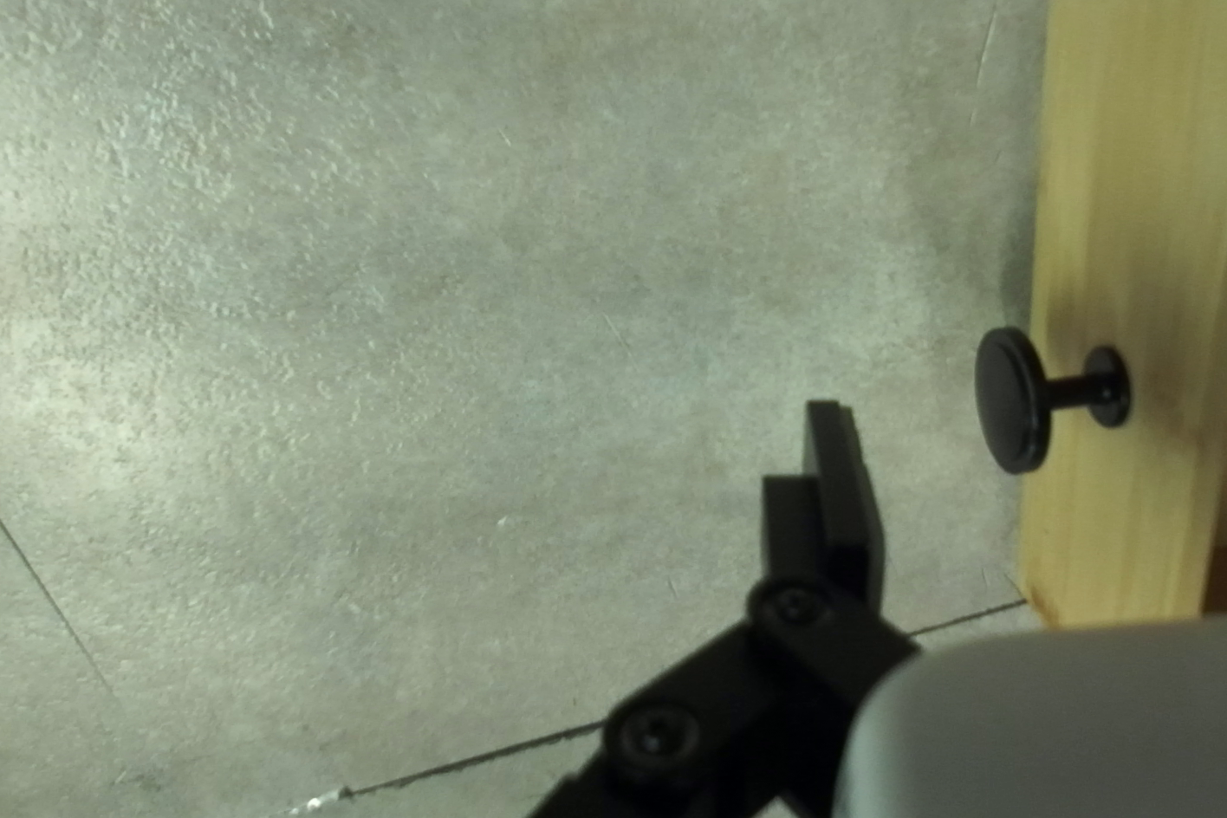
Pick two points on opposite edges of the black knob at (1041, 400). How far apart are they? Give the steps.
Physical size: about 3.1 cm
Edge pixels: (976, 400), (1131, 400)
Size in the image = 1131 - 976 = 155 px
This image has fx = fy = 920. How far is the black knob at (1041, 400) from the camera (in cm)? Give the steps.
Distance from the camera = focal length * physical size / size in the image = 920 * 3.1 / 155 = 18.4 cm
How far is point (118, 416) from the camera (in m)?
0.207
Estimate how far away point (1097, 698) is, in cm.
7.5
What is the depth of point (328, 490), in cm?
22.2
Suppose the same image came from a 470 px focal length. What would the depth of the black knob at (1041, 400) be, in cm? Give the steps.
Distance from the camera = focal length * physical size / size in the image = 470 * 3.1 / 155 = 9.4 cm
